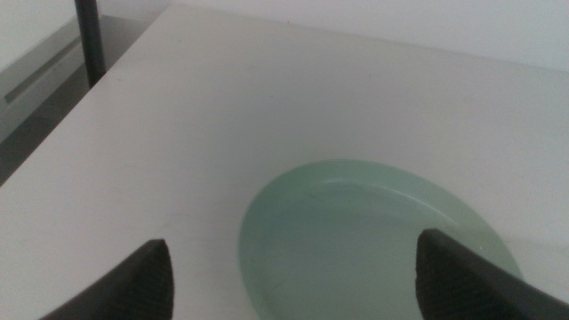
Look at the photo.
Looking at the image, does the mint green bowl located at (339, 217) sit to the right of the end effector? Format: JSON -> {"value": true}
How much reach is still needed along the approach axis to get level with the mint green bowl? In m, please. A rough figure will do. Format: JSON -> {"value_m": 0.16}
